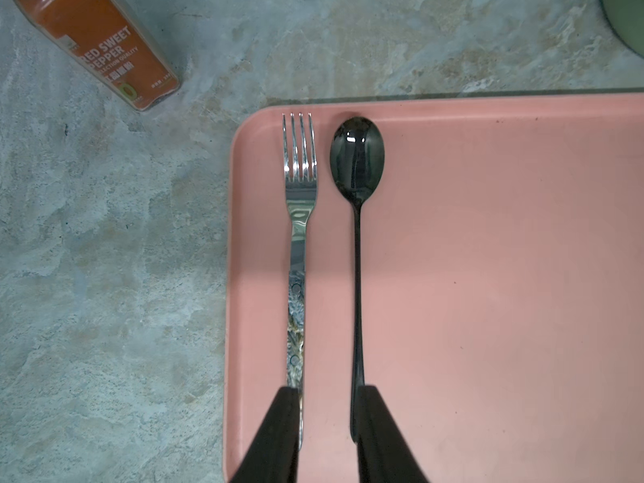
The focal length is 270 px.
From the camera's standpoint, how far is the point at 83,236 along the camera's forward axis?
0.706 feet

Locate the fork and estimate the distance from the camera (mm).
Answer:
(298,259), 198 mm

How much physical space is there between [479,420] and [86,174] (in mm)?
342

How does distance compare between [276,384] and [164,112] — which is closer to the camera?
[276,384]

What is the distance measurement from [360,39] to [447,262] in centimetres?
18.1

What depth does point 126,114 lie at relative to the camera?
225mm

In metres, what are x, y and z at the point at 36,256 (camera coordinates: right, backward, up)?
(-0.222, -0.216, -0.011)

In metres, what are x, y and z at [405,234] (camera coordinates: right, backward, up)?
(0.062, -0.199, 0.005)

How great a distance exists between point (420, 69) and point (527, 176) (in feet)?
0.370

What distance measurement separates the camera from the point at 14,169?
0.225 metres

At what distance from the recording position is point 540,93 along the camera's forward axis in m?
0.206

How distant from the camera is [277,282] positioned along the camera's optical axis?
0.200 m

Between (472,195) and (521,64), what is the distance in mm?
109

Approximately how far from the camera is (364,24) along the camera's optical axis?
22.2cm

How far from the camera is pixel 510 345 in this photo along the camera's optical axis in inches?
7.32

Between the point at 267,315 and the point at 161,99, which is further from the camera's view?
the point at 161,99

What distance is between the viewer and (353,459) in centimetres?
18.4
